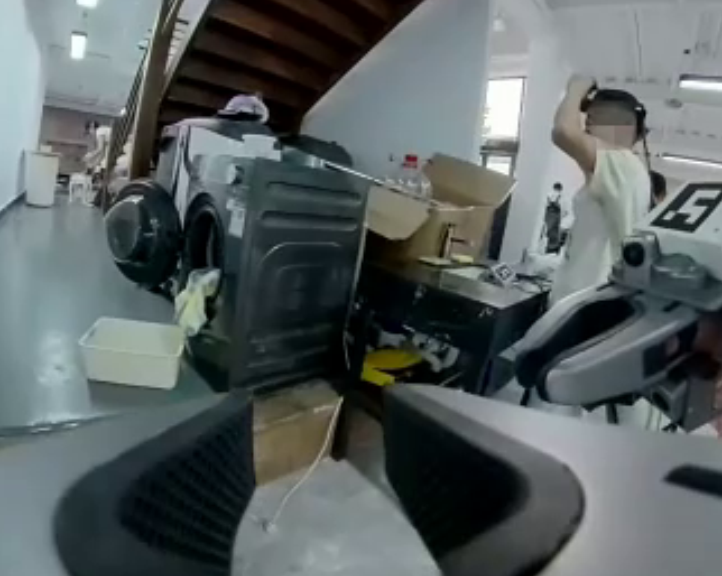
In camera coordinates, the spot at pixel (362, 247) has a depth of 136.7 cm.
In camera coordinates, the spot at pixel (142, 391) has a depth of 107.6 cm.
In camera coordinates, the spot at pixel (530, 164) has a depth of 237.9 cm.
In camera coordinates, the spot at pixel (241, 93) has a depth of 232.1 cm.
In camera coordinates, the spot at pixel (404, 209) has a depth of 139.6 cm.
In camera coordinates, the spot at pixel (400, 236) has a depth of 135.4 cm.
